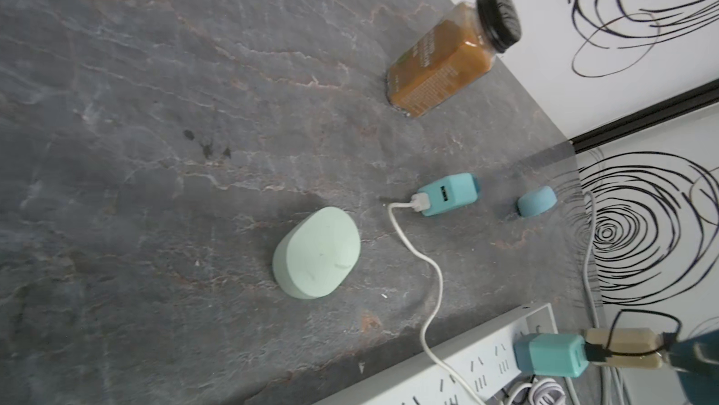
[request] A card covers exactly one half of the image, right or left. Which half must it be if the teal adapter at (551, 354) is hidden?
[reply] Right.
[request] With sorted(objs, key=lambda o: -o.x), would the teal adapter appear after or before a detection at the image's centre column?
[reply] Before.
